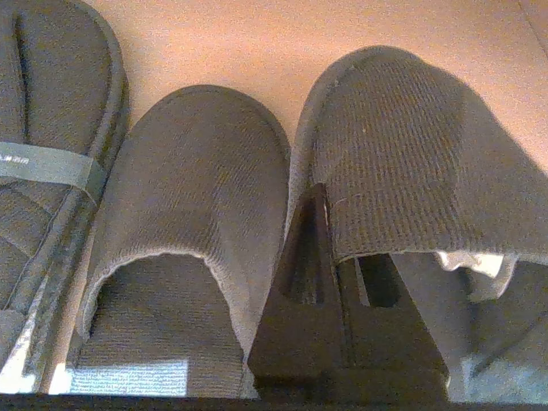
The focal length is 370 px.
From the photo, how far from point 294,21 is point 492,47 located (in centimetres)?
21.5

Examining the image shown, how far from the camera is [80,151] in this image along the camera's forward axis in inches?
8.81

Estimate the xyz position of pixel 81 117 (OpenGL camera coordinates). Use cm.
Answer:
(-11.6, 5.3, -23.2)

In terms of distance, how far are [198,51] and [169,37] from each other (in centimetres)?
2.5

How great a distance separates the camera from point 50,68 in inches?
9.27

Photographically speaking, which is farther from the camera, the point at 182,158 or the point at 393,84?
the point at 182,158

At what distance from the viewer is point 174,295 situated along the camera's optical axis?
0.21 m

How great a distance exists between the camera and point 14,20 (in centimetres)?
23.7

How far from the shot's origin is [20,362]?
0.594ft

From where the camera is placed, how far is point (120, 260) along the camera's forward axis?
6.09 inches

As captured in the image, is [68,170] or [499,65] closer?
[68,170]

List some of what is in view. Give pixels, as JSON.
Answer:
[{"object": "slippers", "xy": [385, 159]}]

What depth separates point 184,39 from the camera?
0.31m

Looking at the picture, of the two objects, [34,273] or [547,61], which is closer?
[34,273]

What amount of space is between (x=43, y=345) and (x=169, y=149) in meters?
0.12

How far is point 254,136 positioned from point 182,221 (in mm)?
77

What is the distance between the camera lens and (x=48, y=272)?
20.0 cm

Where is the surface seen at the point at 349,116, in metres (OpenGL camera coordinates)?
(0.029, 0.034, -0.141)
